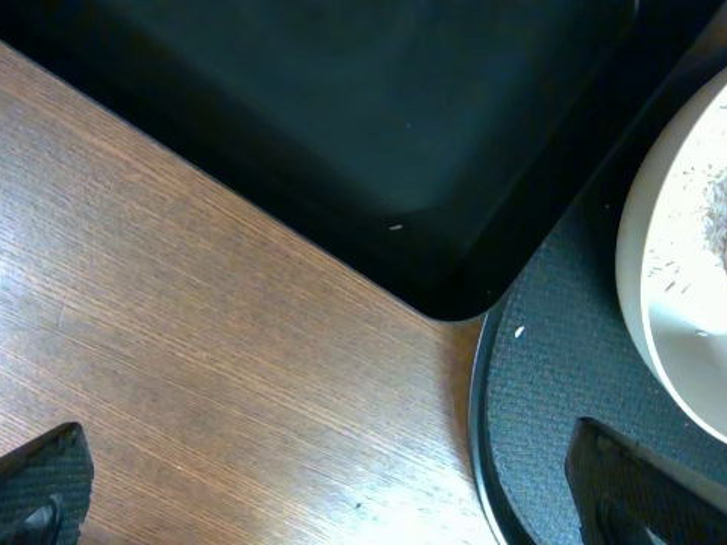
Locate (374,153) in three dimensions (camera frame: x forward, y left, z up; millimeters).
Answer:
(233, -5, 56)

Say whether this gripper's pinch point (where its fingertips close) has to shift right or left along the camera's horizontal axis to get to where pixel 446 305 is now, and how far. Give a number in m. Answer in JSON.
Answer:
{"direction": "right", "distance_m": 0.046}

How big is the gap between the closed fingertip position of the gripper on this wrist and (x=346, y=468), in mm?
192

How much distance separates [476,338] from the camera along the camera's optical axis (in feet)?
0.860

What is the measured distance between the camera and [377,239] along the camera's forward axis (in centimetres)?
24.1

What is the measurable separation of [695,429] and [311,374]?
0.735 feet

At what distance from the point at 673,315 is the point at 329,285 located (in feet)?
0.592

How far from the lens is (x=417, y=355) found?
26.1 cm

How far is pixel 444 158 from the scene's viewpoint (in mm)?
237

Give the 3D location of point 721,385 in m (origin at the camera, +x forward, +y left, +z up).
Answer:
(0.258, -0.181, -0.057)

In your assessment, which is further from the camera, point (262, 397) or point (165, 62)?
point (262, 397)

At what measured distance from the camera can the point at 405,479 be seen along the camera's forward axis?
27.7cm

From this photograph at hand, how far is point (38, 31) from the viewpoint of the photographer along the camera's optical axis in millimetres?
201

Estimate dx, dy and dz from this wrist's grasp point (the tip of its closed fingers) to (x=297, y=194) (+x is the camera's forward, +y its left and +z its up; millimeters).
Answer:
(137, 25, 71)

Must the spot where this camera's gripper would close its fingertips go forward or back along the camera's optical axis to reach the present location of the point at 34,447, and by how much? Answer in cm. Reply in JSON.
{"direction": "back", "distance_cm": 1.8}

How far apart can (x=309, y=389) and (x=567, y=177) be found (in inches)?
6.45

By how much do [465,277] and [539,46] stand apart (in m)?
0.113

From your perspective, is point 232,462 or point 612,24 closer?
point 612,24

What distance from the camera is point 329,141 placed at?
0.229 meters

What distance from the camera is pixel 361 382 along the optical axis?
261 millimetres

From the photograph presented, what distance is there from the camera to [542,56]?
23.2 centimetres

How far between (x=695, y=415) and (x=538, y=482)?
0.096 m

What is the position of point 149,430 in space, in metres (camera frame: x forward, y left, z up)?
(0.253, 0.114, -0.084)

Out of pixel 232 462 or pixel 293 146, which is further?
pixel 232 462

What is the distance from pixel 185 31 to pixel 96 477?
231mm
